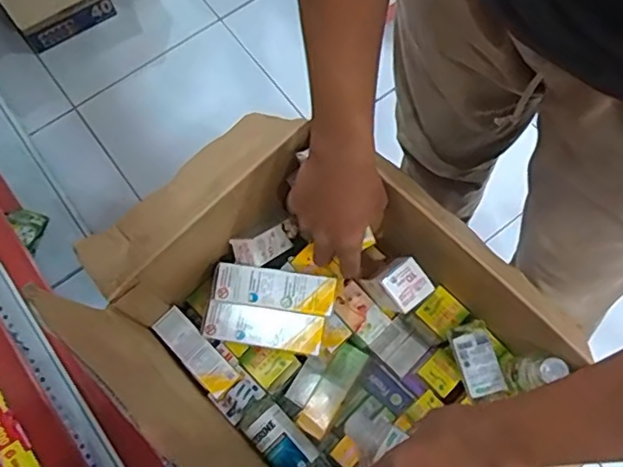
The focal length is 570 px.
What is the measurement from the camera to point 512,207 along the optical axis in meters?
1.240

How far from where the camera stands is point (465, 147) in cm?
72.4

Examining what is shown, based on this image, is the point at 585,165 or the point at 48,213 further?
the point at 48,213

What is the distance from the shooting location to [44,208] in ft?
3.638

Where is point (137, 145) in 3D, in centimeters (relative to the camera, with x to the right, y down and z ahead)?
(-39.7, -20.0, 130.4)

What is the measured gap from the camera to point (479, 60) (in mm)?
500

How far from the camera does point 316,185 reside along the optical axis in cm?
47.6

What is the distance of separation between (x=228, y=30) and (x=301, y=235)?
926mm

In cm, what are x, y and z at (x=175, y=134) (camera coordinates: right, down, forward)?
(-31.6, -23.0, 132.6)

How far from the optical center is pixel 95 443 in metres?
0.625

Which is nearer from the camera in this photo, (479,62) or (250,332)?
(479,62)

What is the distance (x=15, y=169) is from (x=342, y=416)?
0.874 m

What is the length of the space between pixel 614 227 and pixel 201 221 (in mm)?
378

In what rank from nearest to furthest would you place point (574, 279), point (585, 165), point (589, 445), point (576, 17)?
point (589, 445) < point (576, 17) < point (585, 165) < point (574, 279)

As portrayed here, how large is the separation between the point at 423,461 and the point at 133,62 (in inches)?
48.14

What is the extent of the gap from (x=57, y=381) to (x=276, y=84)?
88.0 centimetres

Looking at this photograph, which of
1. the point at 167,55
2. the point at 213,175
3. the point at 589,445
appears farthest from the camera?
the point at 167,55

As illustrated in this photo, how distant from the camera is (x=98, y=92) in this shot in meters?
1.346

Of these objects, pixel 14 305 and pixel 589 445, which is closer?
pixel 589 445

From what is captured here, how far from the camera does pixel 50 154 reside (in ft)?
4.027

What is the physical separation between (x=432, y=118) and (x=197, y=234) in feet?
1.019

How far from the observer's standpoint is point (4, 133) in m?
1.194

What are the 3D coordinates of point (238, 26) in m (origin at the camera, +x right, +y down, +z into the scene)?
(-0.177, -0.503, 1.389)
